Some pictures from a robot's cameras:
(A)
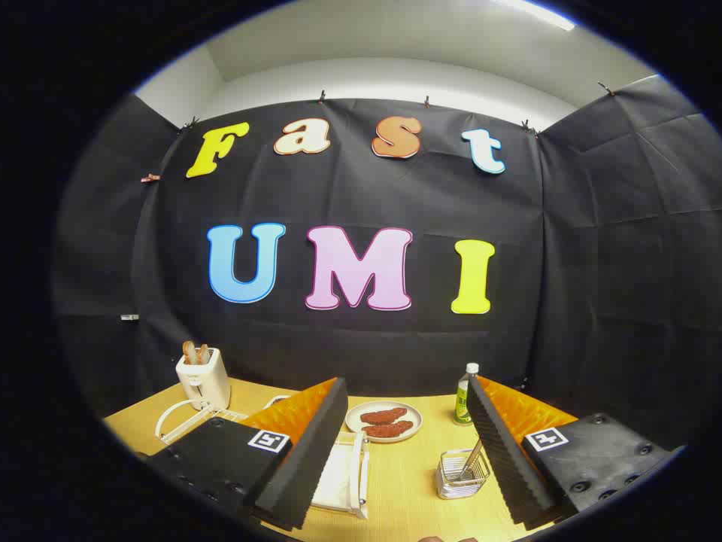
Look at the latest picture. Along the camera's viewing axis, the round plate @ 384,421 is 50.5 cm out.
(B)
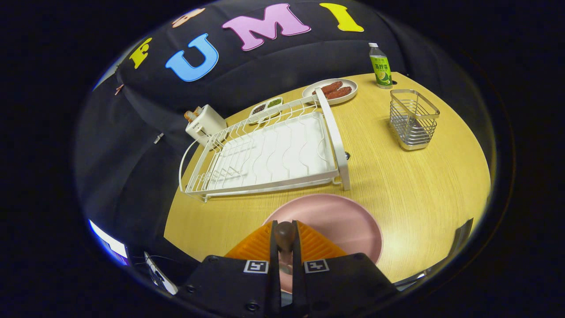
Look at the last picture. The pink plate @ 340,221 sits 19.7 cm from the camera.
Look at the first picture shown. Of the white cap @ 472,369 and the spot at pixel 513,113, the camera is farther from the spot at pixel 513,113.
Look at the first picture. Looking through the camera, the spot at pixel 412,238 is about 82.4 cm away.
